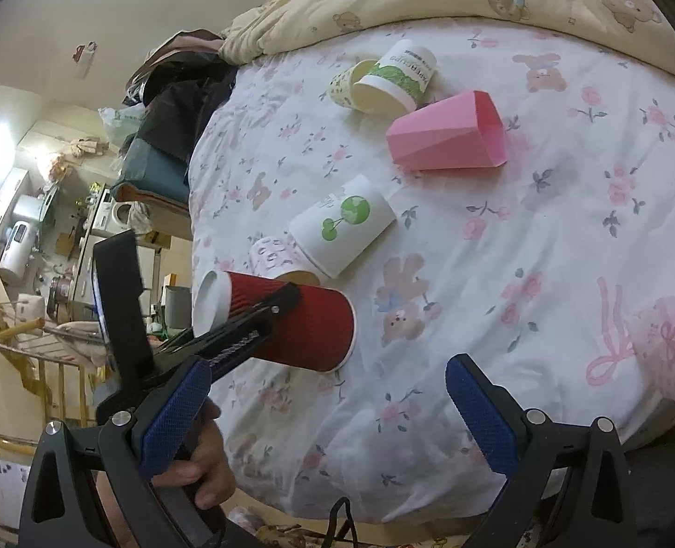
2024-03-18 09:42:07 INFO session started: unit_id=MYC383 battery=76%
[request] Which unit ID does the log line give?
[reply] The unit ID in the log line is MYC383.
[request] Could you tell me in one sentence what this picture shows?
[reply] A hand-held gripper with blue pads is held over a bed with a flowery, bear-patterned sheet, where several cups are lying, with a cluttered room visible to the left.
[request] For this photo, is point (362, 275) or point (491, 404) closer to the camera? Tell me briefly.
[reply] Point (491, 404), by the look of it.
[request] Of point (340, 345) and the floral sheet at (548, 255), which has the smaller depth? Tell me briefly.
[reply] I'd say the floral sheet at (548, 255).
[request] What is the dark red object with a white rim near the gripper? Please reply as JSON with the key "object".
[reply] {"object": "cup"}
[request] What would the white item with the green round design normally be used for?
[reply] Holding drinks
